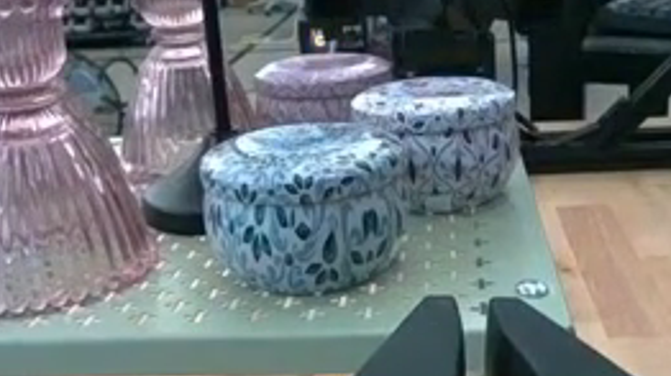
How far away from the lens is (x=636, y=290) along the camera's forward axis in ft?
1.611

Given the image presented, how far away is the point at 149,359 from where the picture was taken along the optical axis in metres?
0.295

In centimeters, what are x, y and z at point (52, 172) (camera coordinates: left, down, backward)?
(10.3, -0.6, -31.3)

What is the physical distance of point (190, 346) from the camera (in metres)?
0.291

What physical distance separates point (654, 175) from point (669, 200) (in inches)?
2.25

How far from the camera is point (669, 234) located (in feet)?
1.818

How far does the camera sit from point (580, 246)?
552mm

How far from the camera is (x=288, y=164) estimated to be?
29.0 centimetres

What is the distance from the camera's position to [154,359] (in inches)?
11.62

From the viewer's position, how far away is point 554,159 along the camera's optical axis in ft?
2.258

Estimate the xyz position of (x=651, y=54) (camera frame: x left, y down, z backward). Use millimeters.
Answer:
(-327, -137, -832)

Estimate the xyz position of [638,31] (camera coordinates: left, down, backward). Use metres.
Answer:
(-0.343, -0.176, -0.912)

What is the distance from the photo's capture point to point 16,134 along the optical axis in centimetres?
31.1
